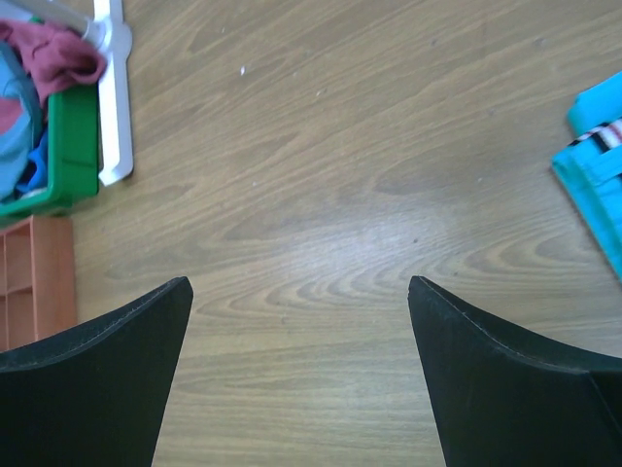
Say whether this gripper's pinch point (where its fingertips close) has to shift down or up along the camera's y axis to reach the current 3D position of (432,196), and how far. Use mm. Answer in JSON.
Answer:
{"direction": "up", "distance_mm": 47}

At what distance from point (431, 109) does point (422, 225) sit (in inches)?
3.26

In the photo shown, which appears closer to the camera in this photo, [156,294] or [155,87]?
[156,294]

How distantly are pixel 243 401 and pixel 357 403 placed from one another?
11.8 centimetres

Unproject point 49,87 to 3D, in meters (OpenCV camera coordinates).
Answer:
(-0.313, -0.176, 0.446)

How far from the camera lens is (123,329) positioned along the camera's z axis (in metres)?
0.098

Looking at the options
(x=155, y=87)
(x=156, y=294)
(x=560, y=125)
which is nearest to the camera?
(x=156, y=294)

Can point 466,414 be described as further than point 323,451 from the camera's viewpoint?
No

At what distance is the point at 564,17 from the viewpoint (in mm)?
230

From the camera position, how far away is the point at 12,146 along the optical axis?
1.596 feet

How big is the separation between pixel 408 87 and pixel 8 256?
584 millimetres

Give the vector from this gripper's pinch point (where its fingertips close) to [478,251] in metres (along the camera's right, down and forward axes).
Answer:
(0.114, -0.009, 0.101)

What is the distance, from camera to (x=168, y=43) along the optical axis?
17.17 inches

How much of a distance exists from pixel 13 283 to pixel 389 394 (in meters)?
0.549

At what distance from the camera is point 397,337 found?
276mm

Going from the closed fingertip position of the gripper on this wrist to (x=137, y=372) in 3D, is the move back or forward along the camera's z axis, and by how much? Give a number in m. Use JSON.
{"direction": "back", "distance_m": 0.044}

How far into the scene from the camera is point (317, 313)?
1.027ft

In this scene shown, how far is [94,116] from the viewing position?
19.72 inches

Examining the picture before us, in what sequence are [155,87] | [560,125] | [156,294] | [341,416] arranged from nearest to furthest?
[156,294] < [560,125] < [341,416] < [155,87]

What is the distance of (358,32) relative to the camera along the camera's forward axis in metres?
0.305

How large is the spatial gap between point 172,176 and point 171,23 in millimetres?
179

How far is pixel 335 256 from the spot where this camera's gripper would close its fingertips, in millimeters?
159

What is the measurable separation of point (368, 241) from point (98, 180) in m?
0.395

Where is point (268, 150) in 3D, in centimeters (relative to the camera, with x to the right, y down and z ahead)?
(-4.1, -7.8, 34.9)

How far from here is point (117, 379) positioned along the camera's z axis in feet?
0.309

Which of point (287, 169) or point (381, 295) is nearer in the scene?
point (381, 295)

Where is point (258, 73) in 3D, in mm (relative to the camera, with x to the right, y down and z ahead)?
(-53, -154, 360)
